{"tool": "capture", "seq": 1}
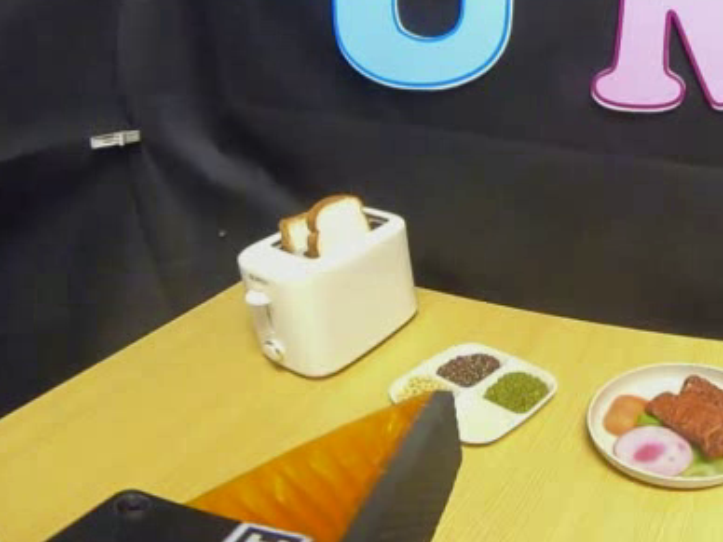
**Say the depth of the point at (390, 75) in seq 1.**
That's 84.6 cm.

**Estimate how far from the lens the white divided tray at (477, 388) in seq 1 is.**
Around 68.1 cm.

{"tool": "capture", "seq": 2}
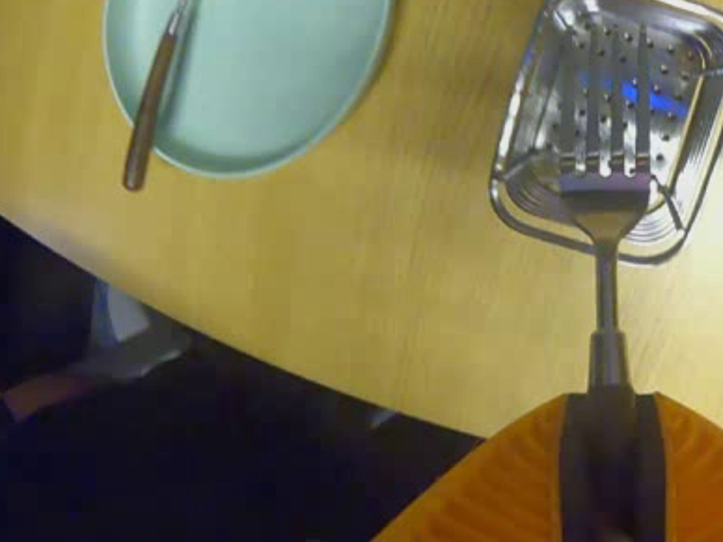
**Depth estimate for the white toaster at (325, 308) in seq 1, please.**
The camera is 72.0 cm from the white toaster at (325, 308) in seq 1.

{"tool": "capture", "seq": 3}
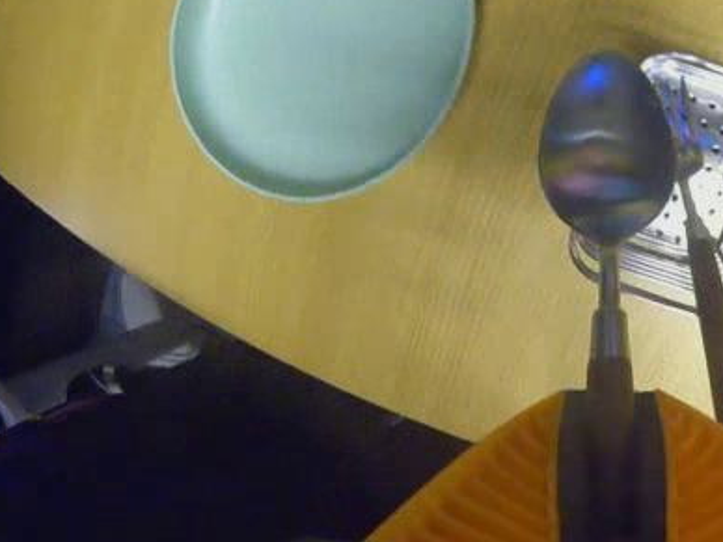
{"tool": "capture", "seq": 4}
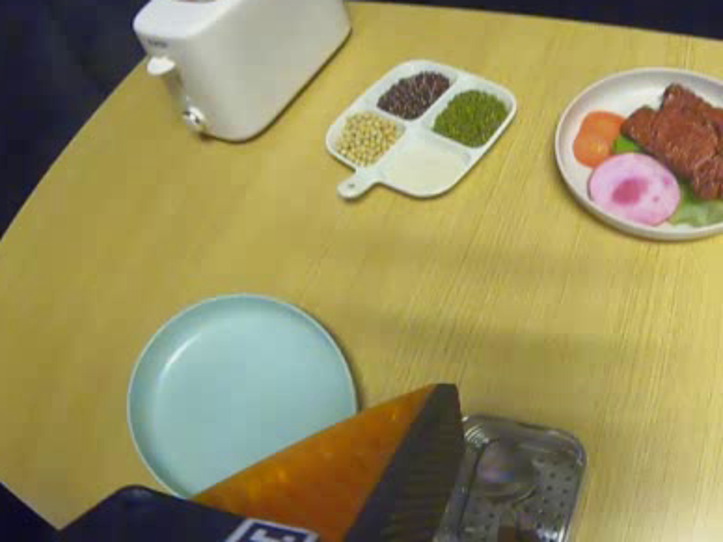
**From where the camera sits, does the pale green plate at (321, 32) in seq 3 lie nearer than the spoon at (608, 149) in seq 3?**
no

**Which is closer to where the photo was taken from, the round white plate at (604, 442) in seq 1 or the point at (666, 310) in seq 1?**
the round white plate at (604, 442) in seq 1

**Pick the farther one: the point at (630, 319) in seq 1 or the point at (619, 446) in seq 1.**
It would be the point at (630, 319) in seq 1.

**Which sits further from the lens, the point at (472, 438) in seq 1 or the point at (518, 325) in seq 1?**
The point at (518, 325) in seq 1 is further away.

